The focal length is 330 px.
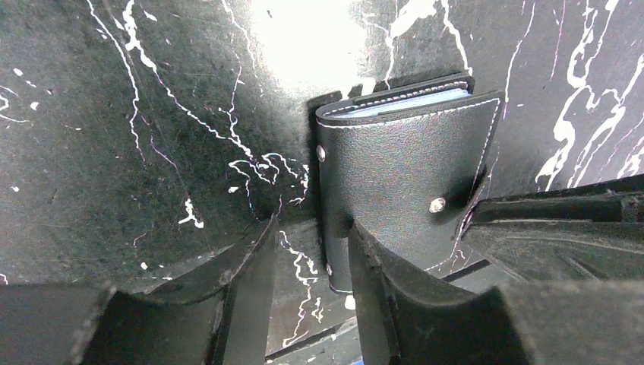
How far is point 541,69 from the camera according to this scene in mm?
160

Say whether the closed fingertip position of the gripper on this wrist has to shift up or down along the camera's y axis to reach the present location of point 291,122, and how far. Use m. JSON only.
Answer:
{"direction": "up", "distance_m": 0.042}

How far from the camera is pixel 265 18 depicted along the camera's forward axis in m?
0.101

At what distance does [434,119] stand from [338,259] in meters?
0.082

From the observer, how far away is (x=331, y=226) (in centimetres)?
15.3

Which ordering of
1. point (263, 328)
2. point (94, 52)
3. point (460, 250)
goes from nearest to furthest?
point (94, 52) < point (263, 328) < point (460, 250)

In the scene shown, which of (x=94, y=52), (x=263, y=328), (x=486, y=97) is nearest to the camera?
(x=94, y=52)

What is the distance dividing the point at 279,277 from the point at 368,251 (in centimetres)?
8.6

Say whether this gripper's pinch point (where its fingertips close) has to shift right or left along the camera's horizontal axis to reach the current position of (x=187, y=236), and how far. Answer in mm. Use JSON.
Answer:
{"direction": "left", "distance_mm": 51}

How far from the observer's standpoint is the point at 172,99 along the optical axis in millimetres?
104

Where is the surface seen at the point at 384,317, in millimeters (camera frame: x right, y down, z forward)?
(15, 28, 70)

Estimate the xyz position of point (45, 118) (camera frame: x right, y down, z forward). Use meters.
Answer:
(-0.078, -0.020, 0.094)

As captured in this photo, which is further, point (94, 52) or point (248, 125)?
point (248, 125)

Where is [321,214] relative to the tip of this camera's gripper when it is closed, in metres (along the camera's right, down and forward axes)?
(0.005, -0.004, 0.010)

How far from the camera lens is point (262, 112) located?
0.388 feet

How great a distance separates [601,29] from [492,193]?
0.325 feet

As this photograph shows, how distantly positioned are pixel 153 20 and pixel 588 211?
166mm

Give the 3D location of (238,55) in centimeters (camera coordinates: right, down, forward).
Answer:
(-2.5, -4.1, 10.4)

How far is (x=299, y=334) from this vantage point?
8.56 inches

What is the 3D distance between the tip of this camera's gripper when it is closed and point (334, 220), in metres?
0.011

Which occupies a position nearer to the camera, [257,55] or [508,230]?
[257,55]

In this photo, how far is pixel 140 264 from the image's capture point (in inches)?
5.34

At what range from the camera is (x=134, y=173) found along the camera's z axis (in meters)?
0.113

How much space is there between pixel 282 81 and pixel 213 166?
0.041m

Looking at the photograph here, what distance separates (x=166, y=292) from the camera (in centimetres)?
7.1

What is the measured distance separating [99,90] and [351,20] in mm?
83

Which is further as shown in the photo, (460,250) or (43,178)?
(460,250)
